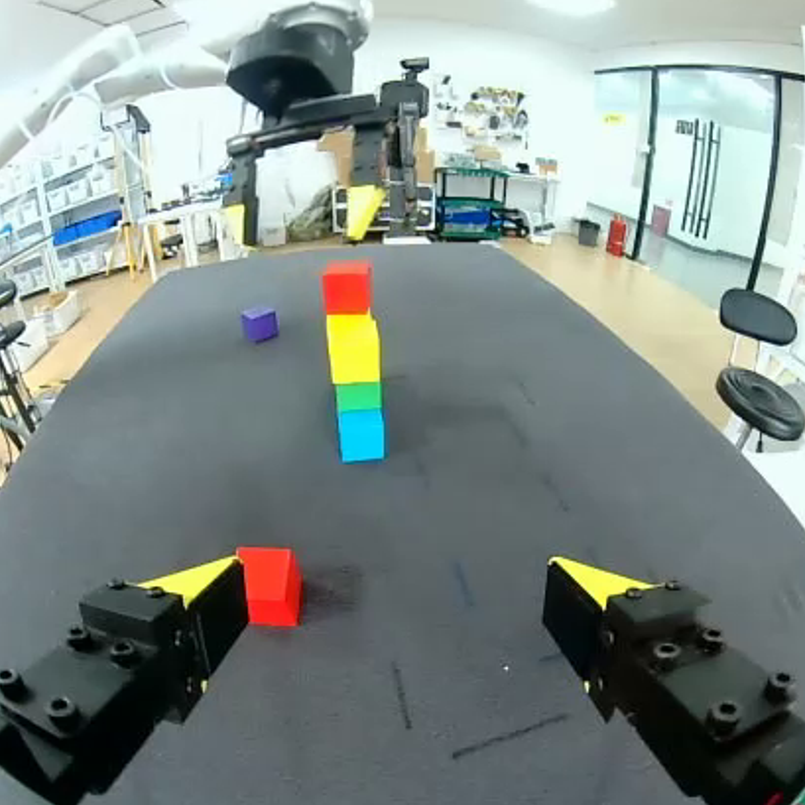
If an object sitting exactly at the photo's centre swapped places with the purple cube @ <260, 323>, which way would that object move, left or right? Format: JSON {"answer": "left"}
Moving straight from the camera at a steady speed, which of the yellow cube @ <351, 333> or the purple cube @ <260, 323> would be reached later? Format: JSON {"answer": "the purple cube"}
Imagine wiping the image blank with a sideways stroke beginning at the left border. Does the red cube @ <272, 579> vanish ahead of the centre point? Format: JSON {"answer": "yes"}
